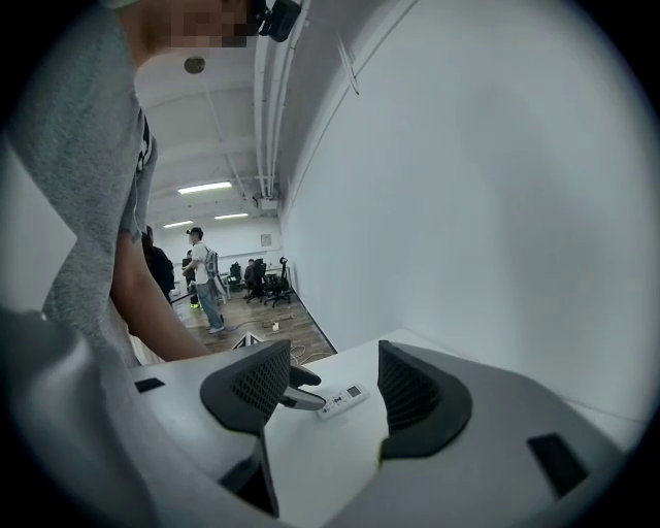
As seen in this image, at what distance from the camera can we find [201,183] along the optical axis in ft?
10.834

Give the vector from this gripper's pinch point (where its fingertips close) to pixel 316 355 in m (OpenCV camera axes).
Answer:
(-0.158, 0.946, 1.477)

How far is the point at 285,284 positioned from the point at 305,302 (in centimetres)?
99.5

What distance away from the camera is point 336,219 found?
113.6cm

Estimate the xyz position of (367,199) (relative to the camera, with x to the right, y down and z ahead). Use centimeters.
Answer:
(18.5, -33.1, 74.8)

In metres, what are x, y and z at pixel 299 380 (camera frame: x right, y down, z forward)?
(-0.072, 0.263, 0.307)

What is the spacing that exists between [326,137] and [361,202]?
2.595 feet

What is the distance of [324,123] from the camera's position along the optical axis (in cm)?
104.9

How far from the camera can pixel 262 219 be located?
4954 millimetres

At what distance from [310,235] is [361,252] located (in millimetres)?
1121

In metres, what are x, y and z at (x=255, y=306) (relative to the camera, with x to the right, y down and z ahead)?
(-1.764, 0.980, 3.375)

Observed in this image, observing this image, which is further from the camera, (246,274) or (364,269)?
(246,274)

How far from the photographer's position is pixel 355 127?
70.9 cm

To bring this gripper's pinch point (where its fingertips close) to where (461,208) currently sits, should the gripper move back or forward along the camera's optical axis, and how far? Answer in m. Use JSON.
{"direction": "forward", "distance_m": 0.238}

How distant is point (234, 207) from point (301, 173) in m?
4.087

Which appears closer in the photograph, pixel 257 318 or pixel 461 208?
pixel 461 208

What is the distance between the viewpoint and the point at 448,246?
40.5 centimetres

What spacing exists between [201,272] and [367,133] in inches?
110.80

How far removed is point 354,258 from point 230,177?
4.510 m

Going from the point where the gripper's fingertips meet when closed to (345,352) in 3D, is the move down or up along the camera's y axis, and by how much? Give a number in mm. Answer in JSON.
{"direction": "down", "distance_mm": 259}

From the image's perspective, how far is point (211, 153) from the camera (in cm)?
247.3

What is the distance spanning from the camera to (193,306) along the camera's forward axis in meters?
3.184

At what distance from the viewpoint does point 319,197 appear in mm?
1429

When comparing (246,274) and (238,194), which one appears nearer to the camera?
(246,274)

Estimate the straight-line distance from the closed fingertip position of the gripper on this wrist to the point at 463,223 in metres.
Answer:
0.473

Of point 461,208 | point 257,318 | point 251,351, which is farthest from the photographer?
point 257,318

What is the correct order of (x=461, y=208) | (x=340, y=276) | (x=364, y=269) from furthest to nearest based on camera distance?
(x=340, y=276) > (x=364, y=269) > (x=461, y=208)
